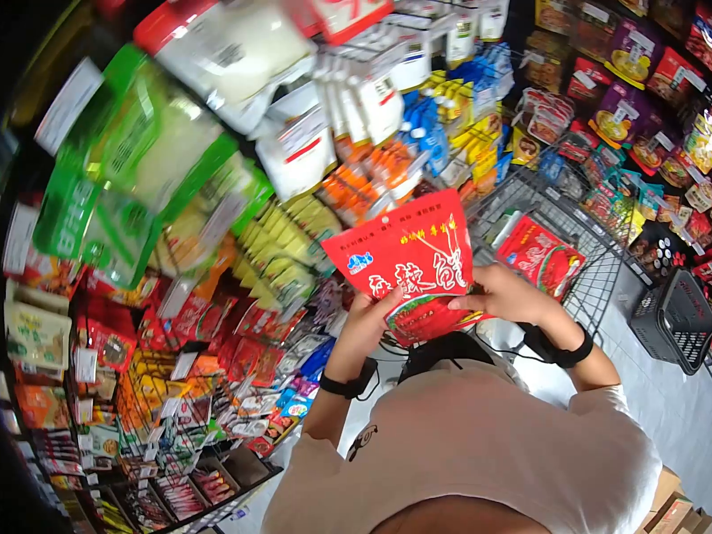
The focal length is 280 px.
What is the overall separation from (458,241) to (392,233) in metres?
0.080

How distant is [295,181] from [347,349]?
1.302 ft

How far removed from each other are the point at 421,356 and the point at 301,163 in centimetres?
49.4

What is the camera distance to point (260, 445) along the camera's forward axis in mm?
1318

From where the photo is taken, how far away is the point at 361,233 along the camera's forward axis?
33.3cm

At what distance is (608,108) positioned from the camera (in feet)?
1.865

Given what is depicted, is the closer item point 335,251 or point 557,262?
point 335,251

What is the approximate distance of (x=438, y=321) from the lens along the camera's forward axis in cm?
37.5

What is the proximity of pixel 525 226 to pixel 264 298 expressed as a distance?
2.537 ft

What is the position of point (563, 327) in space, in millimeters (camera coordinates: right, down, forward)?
(252, 75, 259)

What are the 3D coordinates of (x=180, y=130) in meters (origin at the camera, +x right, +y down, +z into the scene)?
(-0.214, -0.159, 0.246)

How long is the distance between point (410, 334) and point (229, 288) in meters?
0.592

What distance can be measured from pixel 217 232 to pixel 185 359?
0.294 m

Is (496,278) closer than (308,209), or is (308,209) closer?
(496,278)

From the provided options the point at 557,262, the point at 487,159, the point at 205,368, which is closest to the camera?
the point at 557,262

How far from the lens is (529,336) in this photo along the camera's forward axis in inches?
13.24

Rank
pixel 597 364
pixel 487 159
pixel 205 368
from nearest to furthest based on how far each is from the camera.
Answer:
1. pixel 597 364
2. pixel 205 368
3. pixel 487 159

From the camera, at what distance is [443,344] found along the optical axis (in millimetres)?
539

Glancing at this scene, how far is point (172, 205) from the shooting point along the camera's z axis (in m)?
0.309

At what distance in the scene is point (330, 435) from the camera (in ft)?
1.291

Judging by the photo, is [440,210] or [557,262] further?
[557,262]

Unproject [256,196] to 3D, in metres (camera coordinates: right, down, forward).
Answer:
(-0.235, -0.162, 0.596)

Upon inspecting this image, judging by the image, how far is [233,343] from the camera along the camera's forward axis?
2.555 feet
